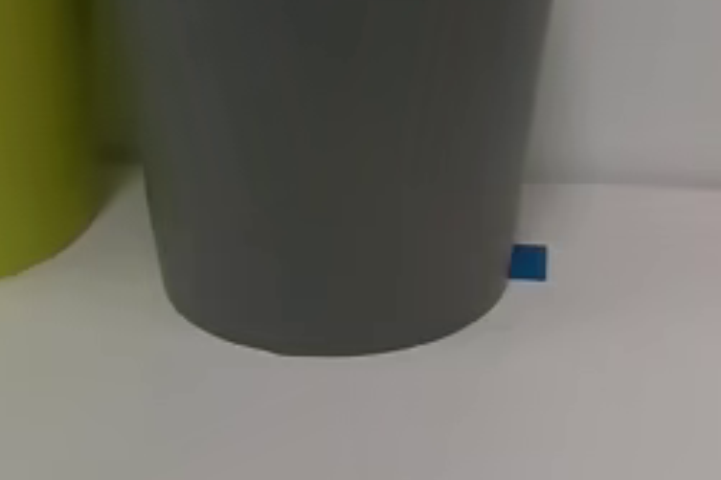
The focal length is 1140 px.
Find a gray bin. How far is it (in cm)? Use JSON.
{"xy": [334, 27], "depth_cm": 39.1}
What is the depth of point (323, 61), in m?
0.398
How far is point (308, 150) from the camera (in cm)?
41.4
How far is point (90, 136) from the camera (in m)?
0.551
